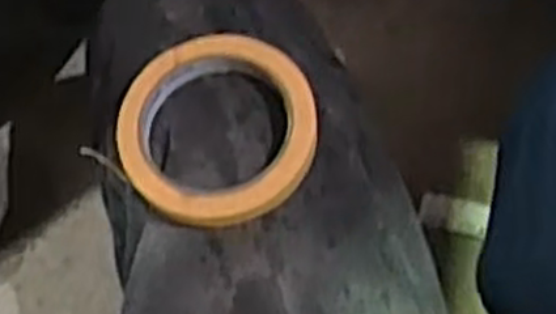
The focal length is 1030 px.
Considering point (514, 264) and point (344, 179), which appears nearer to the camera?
point (344, 179)

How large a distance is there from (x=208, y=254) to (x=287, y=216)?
0.147ft

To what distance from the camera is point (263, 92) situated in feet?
1.842

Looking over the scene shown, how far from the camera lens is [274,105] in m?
0.555

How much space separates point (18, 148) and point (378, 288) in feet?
1.335

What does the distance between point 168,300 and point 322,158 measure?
11.0 cm

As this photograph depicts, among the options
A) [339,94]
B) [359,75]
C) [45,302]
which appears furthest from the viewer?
[359,75]

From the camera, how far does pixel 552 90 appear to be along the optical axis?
0.627 m

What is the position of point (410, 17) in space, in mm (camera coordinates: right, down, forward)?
(112, -119, 883)

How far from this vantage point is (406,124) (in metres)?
0.916

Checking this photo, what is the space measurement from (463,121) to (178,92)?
35.9 cm

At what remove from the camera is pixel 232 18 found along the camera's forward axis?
1.932 feet

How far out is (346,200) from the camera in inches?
21.53

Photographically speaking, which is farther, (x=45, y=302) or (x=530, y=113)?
(x=45, y=302)

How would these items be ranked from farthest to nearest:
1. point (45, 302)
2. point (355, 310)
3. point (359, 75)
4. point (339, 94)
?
point (359, 75), point (45, 302), point (339, 94), point (355, 310)

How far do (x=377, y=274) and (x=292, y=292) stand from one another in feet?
0.148

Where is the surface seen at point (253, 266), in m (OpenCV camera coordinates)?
(-0.013, 0.055, 0.521)

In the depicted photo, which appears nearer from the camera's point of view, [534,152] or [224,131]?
[224,131]

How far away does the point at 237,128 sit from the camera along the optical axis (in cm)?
55.6

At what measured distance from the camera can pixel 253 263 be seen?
0.522 meters

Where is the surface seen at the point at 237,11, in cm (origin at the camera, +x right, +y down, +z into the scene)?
(-2.3, -8.4, 59.3)

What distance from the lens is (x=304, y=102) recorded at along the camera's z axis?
0.534 meters

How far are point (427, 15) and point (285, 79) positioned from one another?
1.174ft
